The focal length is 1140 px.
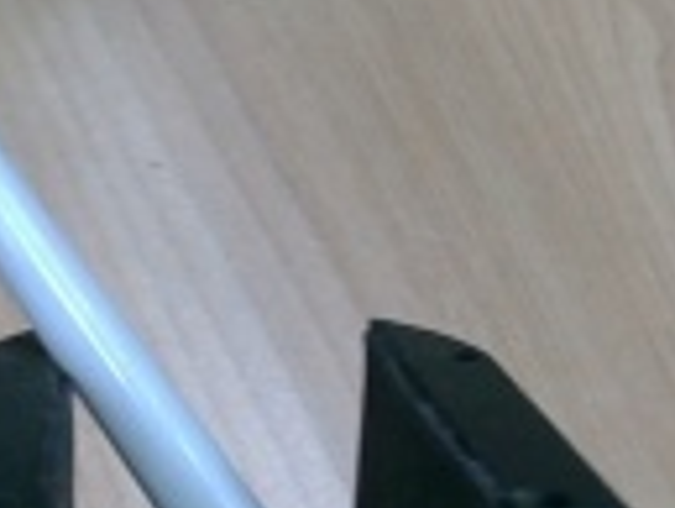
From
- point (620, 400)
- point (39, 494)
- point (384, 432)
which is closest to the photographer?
point (39, 494)

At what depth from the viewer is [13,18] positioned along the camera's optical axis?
0.862 feet

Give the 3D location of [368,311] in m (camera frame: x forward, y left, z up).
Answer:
(0.252, -0.006, -0.013)

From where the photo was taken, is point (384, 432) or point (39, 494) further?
point (384, 432)

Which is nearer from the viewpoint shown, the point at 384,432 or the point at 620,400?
the point at 384,432

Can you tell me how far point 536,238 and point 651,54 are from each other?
0.06 meters

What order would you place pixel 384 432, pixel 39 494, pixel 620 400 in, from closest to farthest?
pixel 39 494, pixel 384 432, pixel 620 400

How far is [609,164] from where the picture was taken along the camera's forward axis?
28.2 centimetres

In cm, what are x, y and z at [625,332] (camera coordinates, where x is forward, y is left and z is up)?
(26.4, -6.1, -1.8)

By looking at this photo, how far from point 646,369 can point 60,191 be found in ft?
0.44

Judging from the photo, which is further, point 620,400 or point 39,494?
point 620,400

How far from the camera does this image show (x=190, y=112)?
26.3 cm

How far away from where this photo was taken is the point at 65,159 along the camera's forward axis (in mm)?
250

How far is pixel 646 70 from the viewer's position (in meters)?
0.30

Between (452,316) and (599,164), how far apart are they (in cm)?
5.5

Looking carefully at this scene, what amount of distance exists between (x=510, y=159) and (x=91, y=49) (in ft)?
0.33

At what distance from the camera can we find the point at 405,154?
0.889ft

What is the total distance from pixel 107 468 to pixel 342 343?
5.7cm

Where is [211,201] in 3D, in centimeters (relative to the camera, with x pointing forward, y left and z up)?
(25.4, 2.9, 1.1)

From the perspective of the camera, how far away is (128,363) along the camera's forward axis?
92 millimetres

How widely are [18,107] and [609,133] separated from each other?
0.14 m

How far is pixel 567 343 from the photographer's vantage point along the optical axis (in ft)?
0.85

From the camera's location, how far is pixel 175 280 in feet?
0.80
